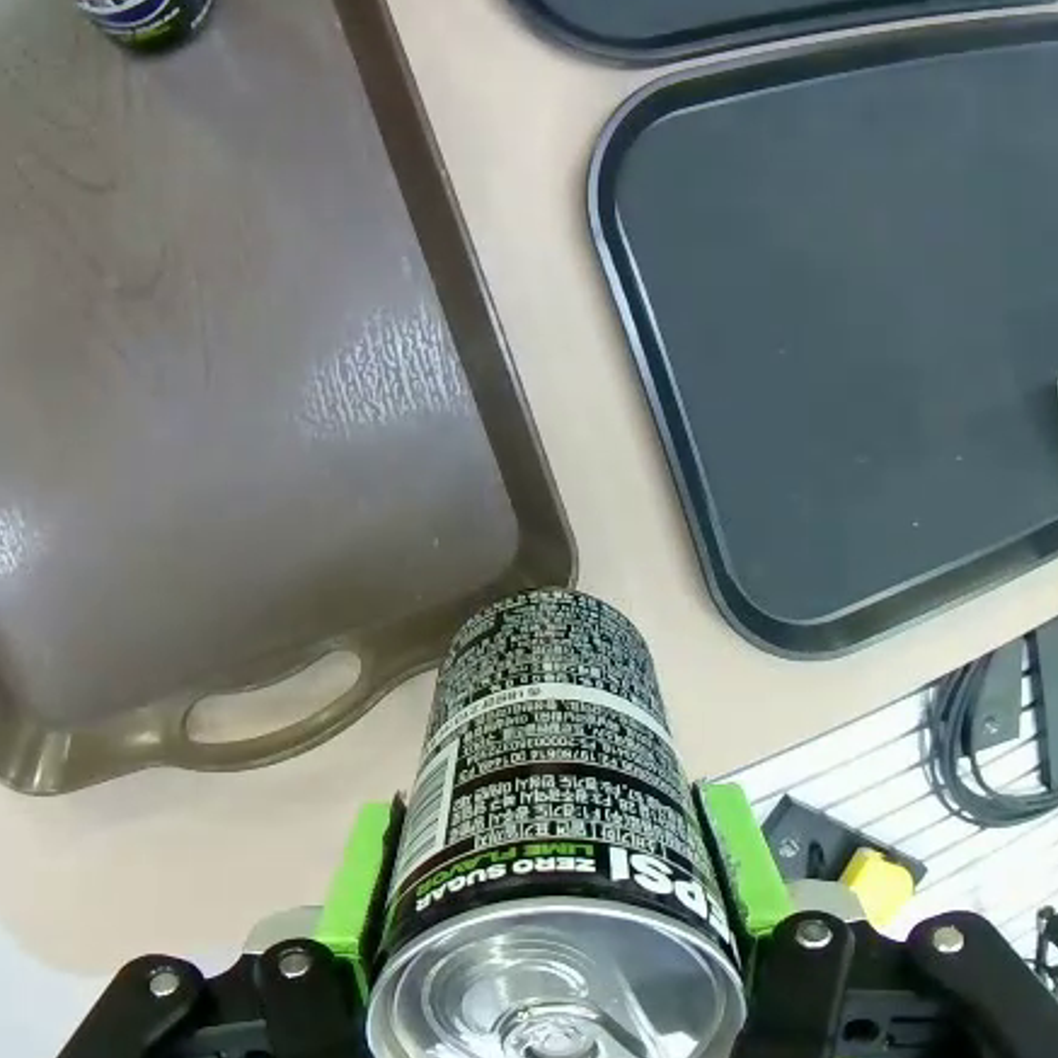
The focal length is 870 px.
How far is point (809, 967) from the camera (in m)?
0.09
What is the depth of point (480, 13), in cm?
30.3
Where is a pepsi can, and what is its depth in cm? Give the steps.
Location: (543, 778)
Edges: (393, 858), (713, 858)
Apparent span = 713 - 393 = 320 px
True span: about 4.4 cm
Depth = focal length * true span / apparent span = 870 * 4.4 / 320 = 12.0 cm
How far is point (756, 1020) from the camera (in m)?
0.08
